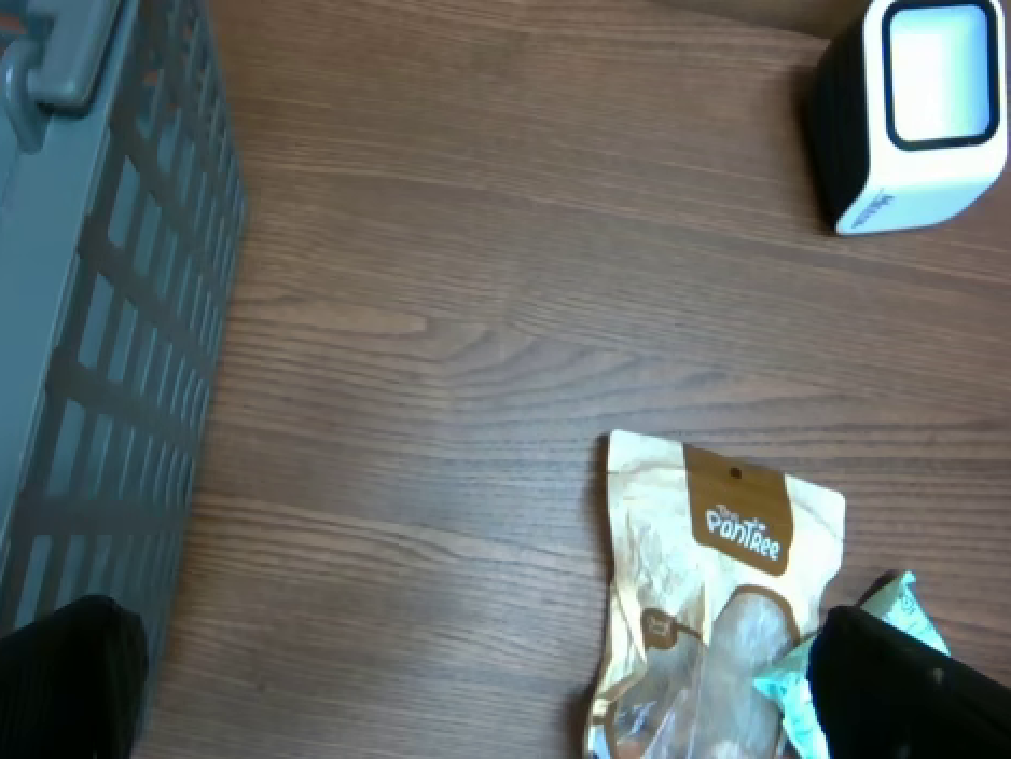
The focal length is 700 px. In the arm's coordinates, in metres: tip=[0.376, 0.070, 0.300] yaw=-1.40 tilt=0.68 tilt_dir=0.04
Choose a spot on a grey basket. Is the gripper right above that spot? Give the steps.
Grey basket: pixel (16, 324)
Where the gripper would land: (412, 569)
Error right in the picture: about -0.088 m
Error up in the picture: about 0.056 m
Picture right, in the arm's axes = (cos(yaw), sin(yaw)) = (cos(-1.40), sin(-1.40)) = (0.170, -0.985)
Picture up, in the arm's axes = (-sin(yaw), cos(yaw)) = (0.985, 0.170)
Move = error right * picture right + error up * picture up = -0.088 * (0.170, -0.985) + 0.056 * (0.985, 0.170) = (0.040, 0.096) m
Target = tip + move = (0.376, 0.070) + (0.040, 0.096) = (0.416, 0.166) m
Length of the move = sqrt(0.040^2 + 0.096^2) = 0.104 m
Lined up (within 0.02 m)? 0.104 >= 0.02, so no
